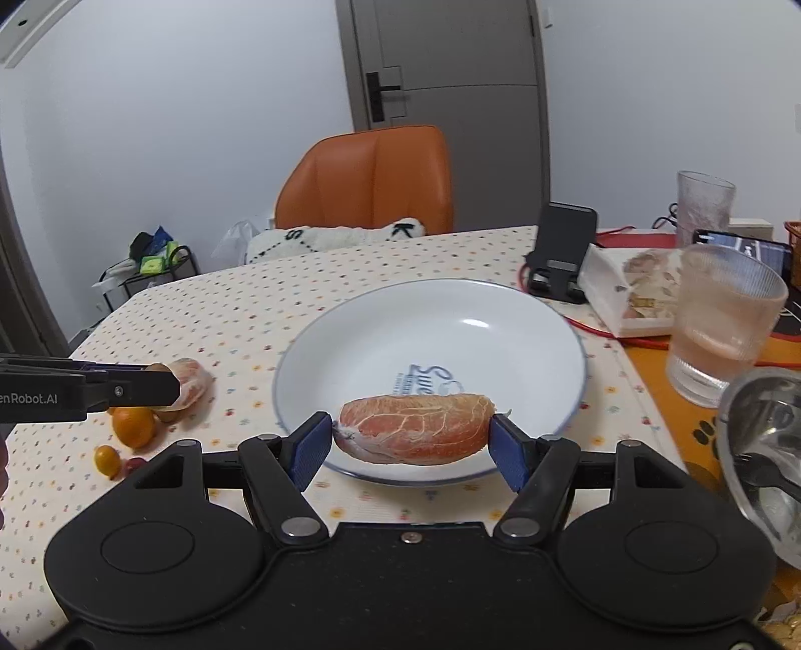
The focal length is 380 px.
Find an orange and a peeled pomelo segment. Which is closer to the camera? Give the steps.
Orange: pixel (131, 423), depth ≈ 22.6 cm
Peeled pomelo segment: pixel (415, 429), depth ≈ 12.6 cm
Comparison: 12.6 < 22.6
Answer: peeled pomelo segment
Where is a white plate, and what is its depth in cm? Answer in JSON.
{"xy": [443, 337], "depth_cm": 30.2}
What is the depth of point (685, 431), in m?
0.196
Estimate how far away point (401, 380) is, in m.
0.273
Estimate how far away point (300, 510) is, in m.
0.061
